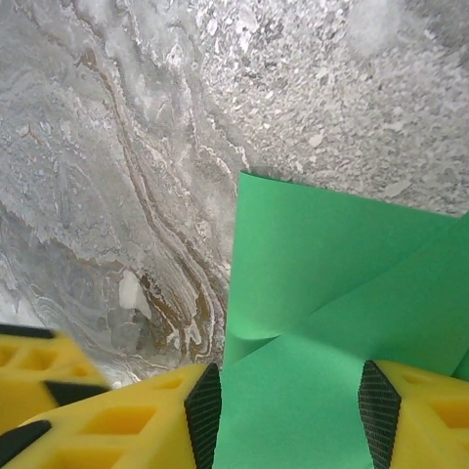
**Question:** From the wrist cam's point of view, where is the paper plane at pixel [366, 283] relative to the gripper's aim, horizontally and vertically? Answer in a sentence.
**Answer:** In the wrist camera view, aligning the jaws with the paper plane at pixel [366, 283] takes a move of 17 mm right and 24 mm up.

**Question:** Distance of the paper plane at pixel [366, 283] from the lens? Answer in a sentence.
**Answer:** Judging by eye, the paper plane at pixel [366, 283] is 87 mm from the camera.

